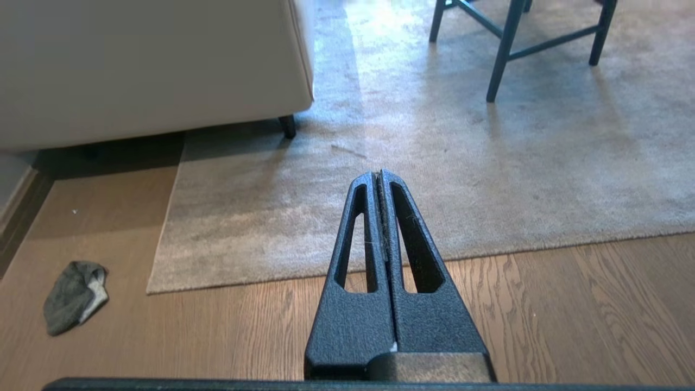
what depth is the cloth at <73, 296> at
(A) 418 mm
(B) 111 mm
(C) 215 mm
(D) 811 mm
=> D
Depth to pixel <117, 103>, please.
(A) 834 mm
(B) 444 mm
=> A
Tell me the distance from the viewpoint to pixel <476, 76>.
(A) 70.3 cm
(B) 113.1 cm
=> B
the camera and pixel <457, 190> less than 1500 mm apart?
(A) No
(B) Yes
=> B
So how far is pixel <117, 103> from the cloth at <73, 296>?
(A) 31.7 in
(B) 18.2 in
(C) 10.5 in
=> B
